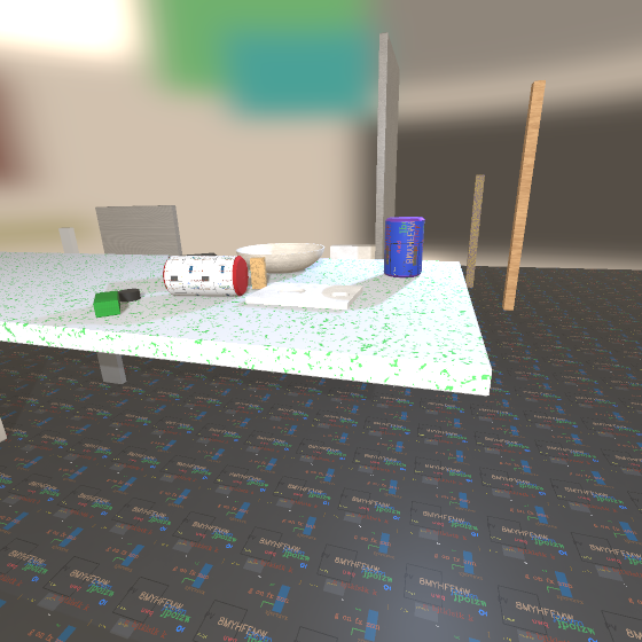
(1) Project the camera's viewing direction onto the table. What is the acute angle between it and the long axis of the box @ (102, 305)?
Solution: Approximately 27°
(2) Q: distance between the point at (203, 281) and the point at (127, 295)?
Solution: Approximately 12.7 cm
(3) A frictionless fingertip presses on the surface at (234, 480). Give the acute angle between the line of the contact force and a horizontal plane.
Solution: Approximately 90°
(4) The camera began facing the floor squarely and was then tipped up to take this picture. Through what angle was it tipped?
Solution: Approximately 72°
